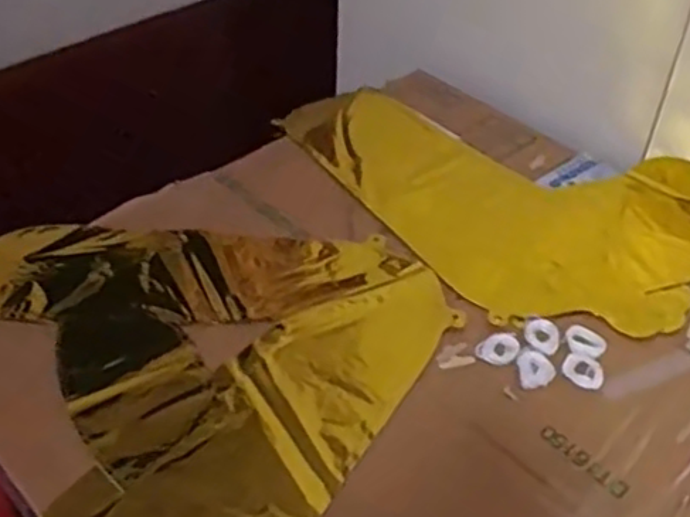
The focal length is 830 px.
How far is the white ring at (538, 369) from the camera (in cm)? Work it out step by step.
Endpoints: (528, 349), (528, 389)
Physical size ≈ 2.9 cm
Apparent size = 389 - 349 = 40 px
Depth = focal length * physical size / apparent size = 830 * 2.9 / 40 = 60.2 cm
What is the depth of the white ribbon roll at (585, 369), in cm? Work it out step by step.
Endpoints: (563, 360), (603, 382)
Physical size ≈ 3.2 cm
Apparent size = sqrt((603 - 563)^2 + (382 - 360)^2) = 46 px
Depth = focal length * physical size / apparent size = 830 * 3.2 / 46 = 57.7 cm
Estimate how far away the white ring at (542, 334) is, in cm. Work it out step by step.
Endpoints: (543, 318), (543, 353)
Physical size ≈ 2.6 cm
Apparent size = 353 - 318 = 35 px
Depth = focal length * physical size / apparent size = 830 * 2.6 / 35 = 61.7 cm
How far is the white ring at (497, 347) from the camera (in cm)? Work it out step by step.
Endpoints: (474, 348), (520, 348)
Physical size ≈ 3.3 cm
Apparent size = 520 - 474 = 46 px
Depth = focal length * physical size / apparent size = 830 * 3.3 / 46 = 59.5 cm
